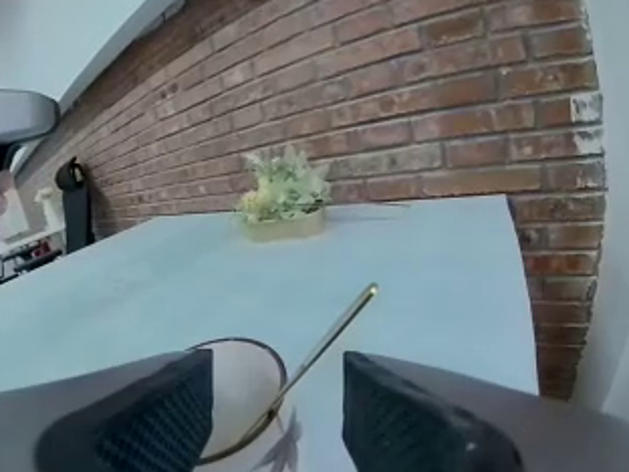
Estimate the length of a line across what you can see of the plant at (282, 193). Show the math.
Physical span ≈ 13.5 cm
Endpoints: (277, 155), (286, 219)
Apparent span = √((286 - 277)² + (219 - 155)²) = 65 px
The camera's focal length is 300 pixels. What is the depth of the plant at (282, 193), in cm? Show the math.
Depth = focal length · physical span / apparent span = 300 · 13.5 / 65 = 62.3 cm
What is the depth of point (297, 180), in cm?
59.1
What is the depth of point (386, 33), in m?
0.55
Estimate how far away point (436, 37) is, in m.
0.50
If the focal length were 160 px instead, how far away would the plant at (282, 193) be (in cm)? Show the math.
Depth = focal length · physical span / apparent span = 160 · 13.5 / 65 = 33.2 cm
